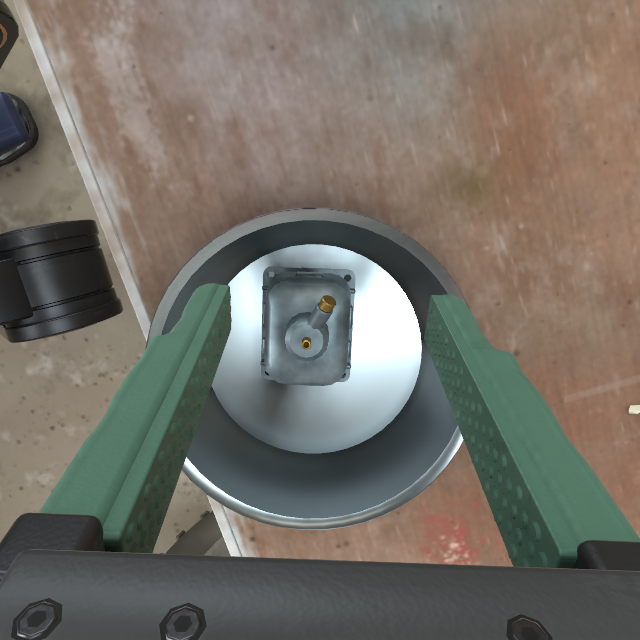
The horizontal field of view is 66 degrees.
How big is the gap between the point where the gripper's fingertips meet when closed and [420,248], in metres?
0.073

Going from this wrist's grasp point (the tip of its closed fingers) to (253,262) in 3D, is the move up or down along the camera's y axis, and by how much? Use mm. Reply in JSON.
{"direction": "up", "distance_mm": 28}

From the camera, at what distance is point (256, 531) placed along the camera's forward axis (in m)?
0.301

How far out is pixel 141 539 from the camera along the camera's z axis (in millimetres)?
83

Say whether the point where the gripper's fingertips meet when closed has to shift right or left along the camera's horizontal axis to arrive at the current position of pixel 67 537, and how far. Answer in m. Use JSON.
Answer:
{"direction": "left", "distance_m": 0.039}

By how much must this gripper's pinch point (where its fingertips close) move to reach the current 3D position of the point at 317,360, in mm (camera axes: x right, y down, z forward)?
(-4, 23, 80)

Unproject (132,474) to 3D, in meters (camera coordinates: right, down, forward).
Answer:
(-0.032, 0.027, 0.085)

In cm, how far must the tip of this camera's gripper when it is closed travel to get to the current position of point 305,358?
7.2

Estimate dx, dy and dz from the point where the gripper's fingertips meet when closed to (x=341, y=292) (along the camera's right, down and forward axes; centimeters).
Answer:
(0.7, -1.1, 7.5)

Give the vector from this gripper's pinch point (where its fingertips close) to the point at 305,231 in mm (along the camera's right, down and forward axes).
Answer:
(-10, -40, 69)

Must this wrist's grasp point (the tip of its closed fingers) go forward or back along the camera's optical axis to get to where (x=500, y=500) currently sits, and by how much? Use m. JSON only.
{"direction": "back", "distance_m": 0.071}

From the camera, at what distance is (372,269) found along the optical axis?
0.267 metres

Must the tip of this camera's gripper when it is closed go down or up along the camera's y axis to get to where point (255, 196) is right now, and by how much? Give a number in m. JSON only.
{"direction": "up", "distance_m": 0.062}

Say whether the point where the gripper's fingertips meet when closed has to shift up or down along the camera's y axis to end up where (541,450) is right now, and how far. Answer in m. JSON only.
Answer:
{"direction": "down", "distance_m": 0.028}

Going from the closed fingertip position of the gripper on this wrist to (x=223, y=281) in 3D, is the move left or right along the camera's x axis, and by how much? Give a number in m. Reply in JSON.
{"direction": "left", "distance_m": 0.054}

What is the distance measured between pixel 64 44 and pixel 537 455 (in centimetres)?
27.6

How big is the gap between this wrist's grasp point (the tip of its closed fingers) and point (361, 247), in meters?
0.092

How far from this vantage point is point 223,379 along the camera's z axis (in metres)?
0.279

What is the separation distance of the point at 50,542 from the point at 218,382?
0.211m

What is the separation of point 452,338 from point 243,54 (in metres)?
0.190
